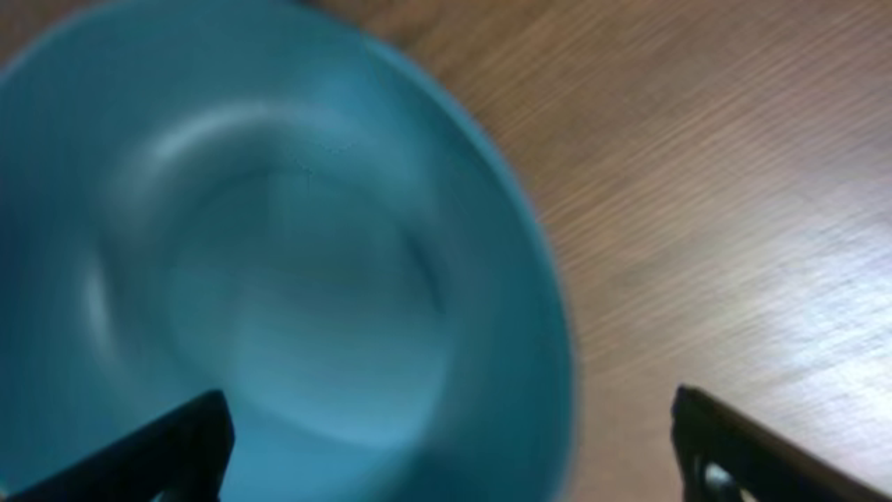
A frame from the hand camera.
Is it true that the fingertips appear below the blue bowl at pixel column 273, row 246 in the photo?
Yes.
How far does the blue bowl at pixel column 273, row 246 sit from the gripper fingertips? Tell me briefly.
The blue bowl at pixel column 273, row 246 lies roughly 10.4cm from the fingertips.
